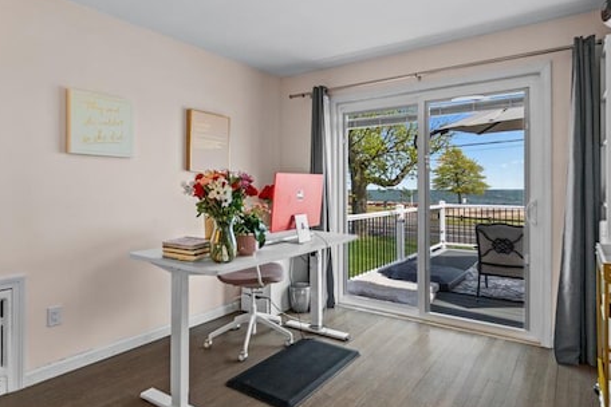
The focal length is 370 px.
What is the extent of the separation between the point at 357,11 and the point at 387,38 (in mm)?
540

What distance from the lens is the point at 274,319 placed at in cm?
330

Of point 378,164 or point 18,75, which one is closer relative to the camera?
point 18,75

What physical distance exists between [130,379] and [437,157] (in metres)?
2.82

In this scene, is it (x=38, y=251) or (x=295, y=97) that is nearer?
(x=38, y=251)

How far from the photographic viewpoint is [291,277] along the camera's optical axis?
3846mm

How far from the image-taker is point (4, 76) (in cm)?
228

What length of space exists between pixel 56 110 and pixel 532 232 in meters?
3.44

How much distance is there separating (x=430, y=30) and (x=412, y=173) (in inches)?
48.7

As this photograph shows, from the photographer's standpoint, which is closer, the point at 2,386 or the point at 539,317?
the point at 2,386

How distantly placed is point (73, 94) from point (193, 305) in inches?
74.3

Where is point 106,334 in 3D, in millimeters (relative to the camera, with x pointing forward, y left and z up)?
(2794, 1392, -920)

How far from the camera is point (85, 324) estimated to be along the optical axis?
268 centimetres

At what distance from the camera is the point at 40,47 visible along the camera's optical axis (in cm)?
242

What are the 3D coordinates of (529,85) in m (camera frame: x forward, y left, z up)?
(2.70, -1.72, 0.91)

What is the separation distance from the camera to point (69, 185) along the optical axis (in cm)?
257

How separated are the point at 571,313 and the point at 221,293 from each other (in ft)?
9.28

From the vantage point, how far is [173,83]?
314 cm

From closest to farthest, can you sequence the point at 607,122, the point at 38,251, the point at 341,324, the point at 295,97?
1. the point at 607,122
2. the point at 38,251
3. the point at 341,324
4. the point at 295,97

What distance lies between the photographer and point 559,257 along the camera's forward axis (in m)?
2.62

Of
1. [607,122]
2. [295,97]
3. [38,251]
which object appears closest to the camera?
[607,122]

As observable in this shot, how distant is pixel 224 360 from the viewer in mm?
2692

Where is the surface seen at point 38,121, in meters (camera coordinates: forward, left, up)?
(2.42, 1.63, 0.51)
